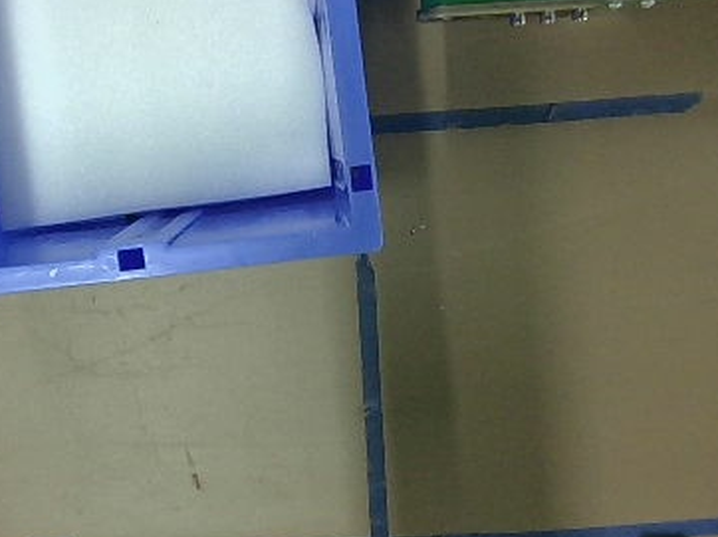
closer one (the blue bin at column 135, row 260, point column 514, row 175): the blue bin at column 135, row 260
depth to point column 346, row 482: 545 mm
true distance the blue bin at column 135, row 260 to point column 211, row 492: 221 mm
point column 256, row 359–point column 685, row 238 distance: 250 mm
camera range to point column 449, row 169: 517 mm
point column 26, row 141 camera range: 464 mm
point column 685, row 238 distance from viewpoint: 529 mm
